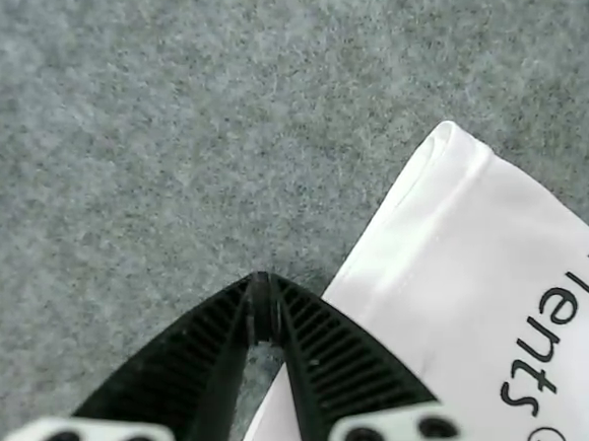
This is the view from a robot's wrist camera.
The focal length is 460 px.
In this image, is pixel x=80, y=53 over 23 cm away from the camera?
no
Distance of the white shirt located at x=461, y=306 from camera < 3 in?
no
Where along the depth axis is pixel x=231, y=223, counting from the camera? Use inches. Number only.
6
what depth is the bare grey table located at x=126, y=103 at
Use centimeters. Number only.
14
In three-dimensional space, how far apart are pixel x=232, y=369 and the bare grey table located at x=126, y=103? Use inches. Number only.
3
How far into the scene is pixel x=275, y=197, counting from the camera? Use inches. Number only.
6
